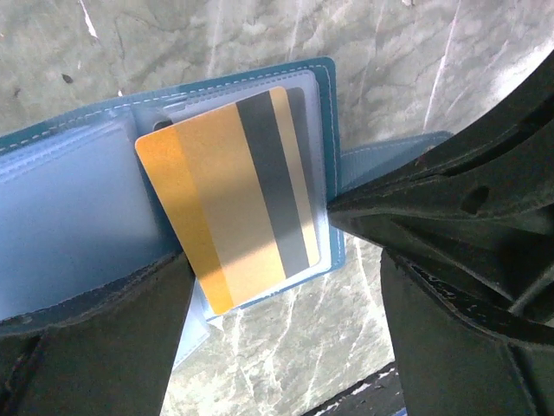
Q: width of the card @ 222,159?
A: roughly 5.4 centimetres
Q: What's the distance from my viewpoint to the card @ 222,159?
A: roughly 13.1 centimetres
